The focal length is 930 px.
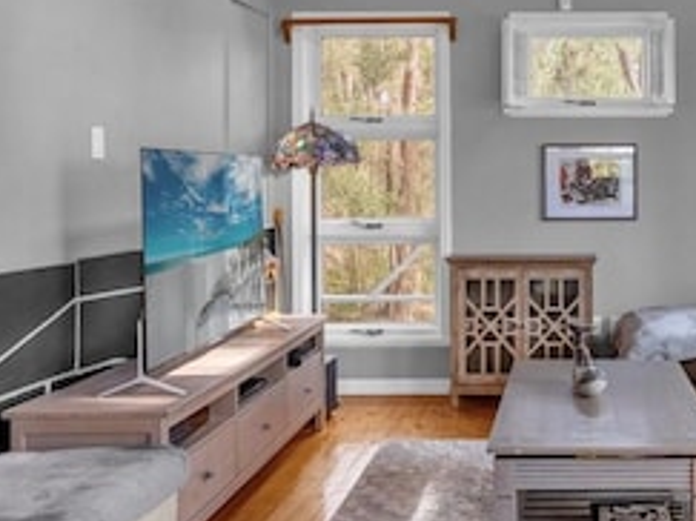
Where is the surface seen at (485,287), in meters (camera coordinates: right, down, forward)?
(0.73, 0.14, 4.94)

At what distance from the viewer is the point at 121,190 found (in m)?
3.67

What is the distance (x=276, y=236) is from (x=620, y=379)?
2.47m

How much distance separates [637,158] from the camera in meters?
4.95

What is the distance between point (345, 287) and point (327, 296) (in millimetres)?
107

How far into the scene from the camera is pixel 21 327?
123 inches

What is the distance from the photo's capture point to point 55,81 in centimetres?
329

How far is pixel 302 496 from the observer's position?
12.4ft

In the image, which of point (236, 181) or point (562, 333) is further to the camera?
point (562, 333)

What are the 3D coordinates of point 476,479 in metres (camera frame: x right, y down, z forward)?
(0.53, 0.87, 3.78)

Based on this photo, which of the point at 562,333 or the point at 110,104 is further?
the point at 562,333

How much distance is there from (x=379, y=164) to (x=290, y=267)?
0.75 metres

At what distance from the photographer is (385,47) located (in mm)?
5295

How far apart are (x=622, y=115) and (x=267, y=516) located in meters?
2.79

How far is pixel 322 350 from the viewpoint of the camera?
472cm

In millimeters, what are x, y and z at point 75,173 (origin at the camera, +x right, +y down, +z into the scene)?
(-869, -305, 3404)

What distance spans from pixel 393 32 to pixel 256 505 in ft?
8.85

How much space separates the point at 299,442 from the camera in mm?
4552

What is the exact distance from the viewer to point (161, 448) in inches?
115

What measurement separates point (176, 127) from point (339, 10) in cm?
151
